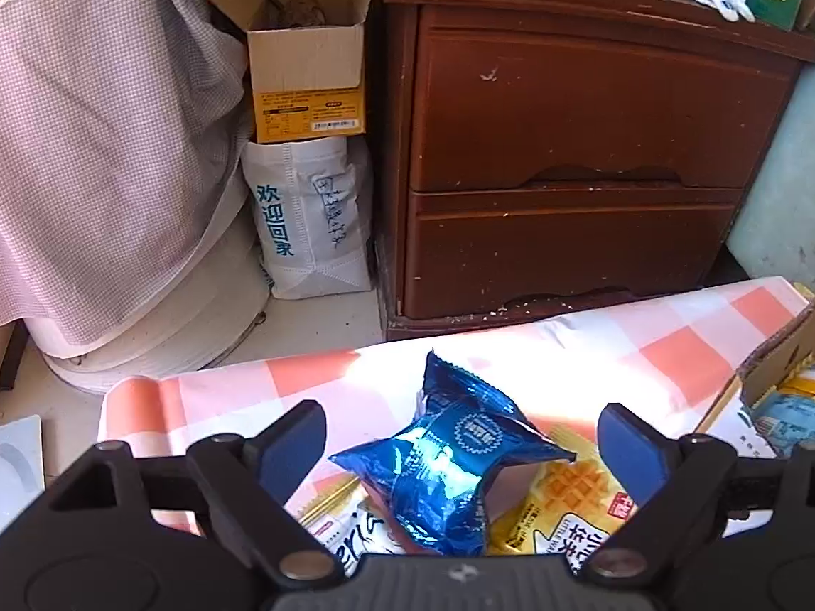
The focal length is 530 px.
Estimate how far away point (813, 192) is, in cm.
51.1
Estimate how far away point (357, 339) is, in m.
0.72
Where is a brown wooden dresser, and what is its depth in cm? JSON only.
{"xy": [573, 133], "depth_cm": 49.4}
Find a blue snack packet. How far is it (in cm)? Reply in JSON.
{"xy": [435, 469], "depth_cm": 20.9}
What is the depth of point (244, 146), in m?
0.57
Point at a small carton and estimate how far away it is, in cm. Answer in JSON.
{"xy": [309, 91], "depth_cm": 54.1}
